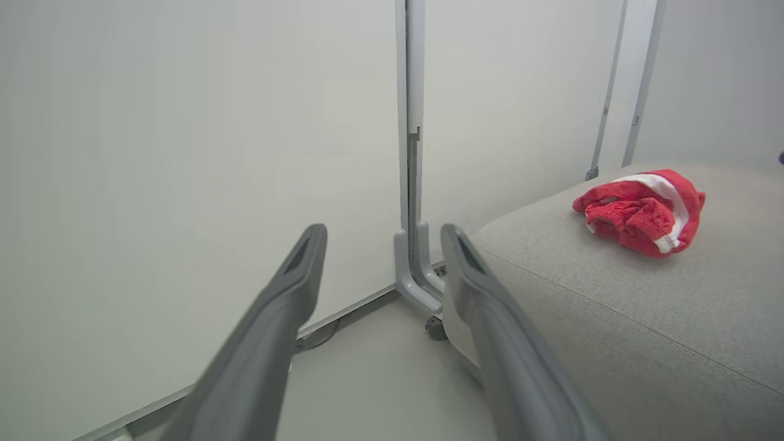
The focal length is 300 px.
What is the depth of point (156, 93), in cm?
42.5
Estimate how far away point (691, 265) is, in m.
0.38
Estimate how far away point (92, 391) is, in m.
0.48
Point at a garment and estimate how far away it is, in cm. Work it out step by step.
Location: (640, 209)
Edges: (624, 246), (652, 171)
Size in the image = √((652 - 624)² + (246 - 171)²) = 80 px
Actual size ≈ 11.1 cm
Distance from the camera = focal length · actual size / size in the image = 300 · 11.1 / 80 = 41.6 cm
